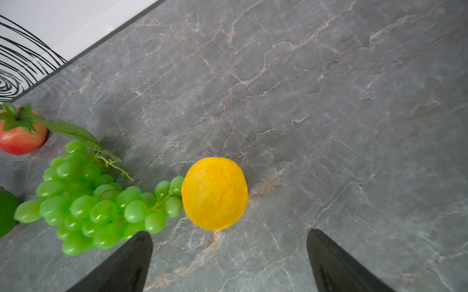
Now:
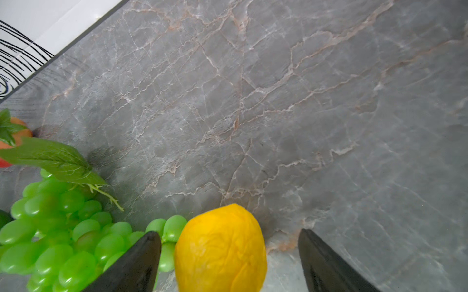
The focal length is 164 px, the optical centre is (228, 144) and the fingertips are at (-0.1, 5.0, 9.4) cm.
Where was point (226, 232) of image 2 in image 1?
[219, 166]
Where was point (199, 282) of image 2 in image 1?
[202, 194]
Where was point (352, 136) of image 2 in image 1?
[306, 109]
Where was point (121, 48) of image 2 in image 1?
[133, 53]
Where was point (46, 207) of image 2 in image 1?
[72, 173]
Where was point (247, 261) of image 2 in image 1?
[233, 185]
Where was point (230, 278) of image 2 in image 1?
[222, 193]
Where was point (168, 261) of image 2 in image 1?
[174, 208]
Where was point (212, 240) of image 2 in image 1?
[209, 169]
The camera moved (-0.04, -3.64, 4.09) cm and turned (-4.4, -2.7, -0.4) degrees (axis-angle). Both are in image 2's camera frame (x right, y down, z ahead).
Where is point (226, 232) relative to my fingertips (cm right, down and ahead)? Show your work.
Match in image 1: (219, 166)
Lens distortion: small
Without the rotation = (219, 166) rotated by (4.4, 2.7, 0.4) degrees = (227, 153)
Shift in y = 153 - 232 = -79 px
Pixels from centre = 153 - 144 = 9 px
Depth = (focal length · move down - pixels from centre · move ahead) / shift = (164 · (-3.64) - 9 · 4.09) / (-79) = (-596.96 - 36.81) / (-79) = -633.77 / (-79) = 8.0 cm
Right of the camera ≈ -0.1 cm
Down from the camera ≈ 4.1 cm
Offset = (right, down, depth) - fingertips = (-0.1, 4.1, 8.0) - (-0.1, 5.0, 9.4) = (0.0, -0.9, -1.4) cm
Would closing now pinch that exact spot? maybe
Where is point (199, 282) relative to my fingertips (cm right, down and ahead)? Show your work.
Match in image 1: (202, 194)
Lens distortion: small
Without the rotation = (202, 194) rotated by (4.4, 2.7, 0.4) degrees = (210, 180)
Shift in y = 180 - 282 = -102 px
Pixels from centre = 180 - 144 = 36 px
Depth = (focal length · move down - pixels from centre · move ahead) / shift = (164 · (-3.64) - 36 · 4.09) / (-102) = (-596.96 - 147.24) / (-102) = -744.2 / (-102) = 7.3 cm
Right of the camera ≈ -1.3 cm
Down from the camera ≈ 5.8 cm
Offset = (right, down, depth) - fingertips = (-1.3, 5.8, 7.3) - (-0.1, 5.0, 9.4) = (-1.2, 0.8, -2.1) cm
Would closing now pinch that exact spot? yes
